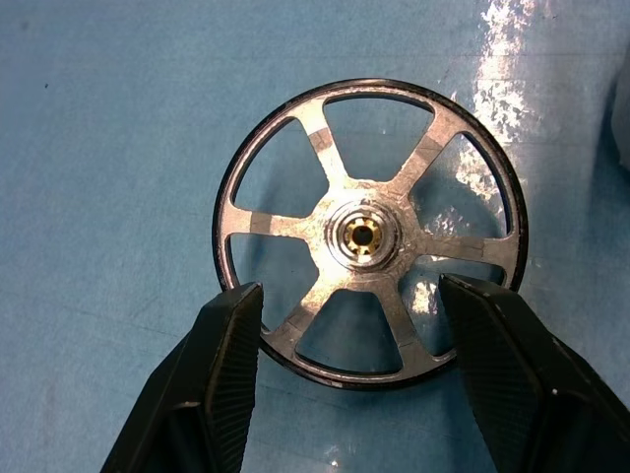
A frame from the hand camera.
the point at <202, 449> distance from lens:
0.064 m
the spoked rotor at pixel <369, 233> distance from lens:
0.101 m
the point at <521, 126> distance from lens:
0.120 m
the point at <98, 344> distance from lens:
0.144 m
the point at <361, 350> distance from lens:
0.115 m
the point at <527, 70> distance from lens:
0.124 m
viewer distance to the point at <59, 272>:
0.156 m
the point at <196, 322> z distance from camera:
0.079 m
